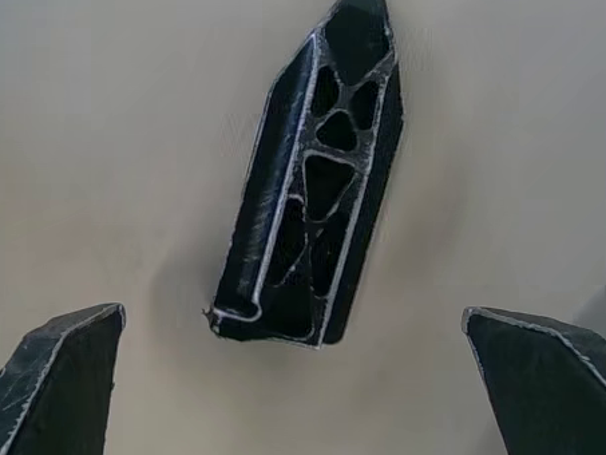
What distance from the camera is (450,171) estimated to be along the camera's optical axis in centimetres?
11.5

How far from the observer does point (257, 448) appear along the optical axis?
120mm

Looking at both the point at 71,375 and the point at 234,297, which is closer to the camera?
the point at 71,375

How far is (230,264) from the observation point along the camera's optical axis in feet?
0.34

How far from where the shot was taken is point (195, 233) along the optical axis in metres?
0.12

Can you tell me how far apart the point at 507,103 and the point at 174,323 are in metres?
0.09

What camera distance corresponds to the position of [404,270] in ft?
0.39

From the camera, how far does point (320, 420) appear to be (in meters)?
0.12

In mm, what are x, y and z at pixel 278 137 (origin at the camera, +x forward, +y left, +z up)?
(104, 5, 17)

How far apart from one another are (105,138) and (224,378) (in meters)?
0.06

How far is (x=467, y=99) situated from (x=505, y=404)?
6.1cm

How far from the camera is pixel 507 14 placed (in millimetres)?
114

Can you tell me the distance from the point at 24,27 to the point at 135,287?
0.191 ft

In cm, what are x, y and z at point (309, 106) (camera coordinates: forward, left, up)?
(10.2, -0.1, 2.3)

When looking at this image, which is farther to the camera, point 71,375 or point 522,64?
point 522,64

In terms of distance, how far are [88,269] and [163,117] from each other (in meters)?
0.04

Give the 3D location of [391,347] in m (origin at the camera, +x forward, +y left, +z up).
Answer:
(0.119, -0.020, -0.027)

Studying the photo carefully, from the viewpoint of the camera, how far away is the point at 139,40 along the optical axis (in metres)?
0.11

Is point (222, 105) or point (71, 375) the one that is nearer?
point (71, 375)

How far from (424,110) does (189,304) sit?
65 millimetres

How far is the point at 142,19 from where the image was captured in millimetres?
106
